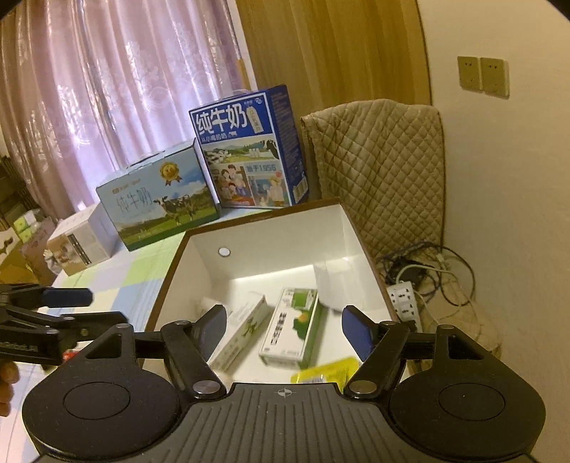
**Question:** Range to point <462, 123>?
**Answer:** 545 mm

**Question:** Camera-to-point <358, 27> range?
**Answer:** 508 mm

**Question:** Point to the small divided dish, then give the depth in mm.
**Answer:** I don't see any small divided dish in this image.

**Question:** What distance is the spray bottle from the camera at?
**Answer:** I don't see any spray bottle in this image.

**Question:** Point to the yellow packet.
**Answer:** <328, 372>

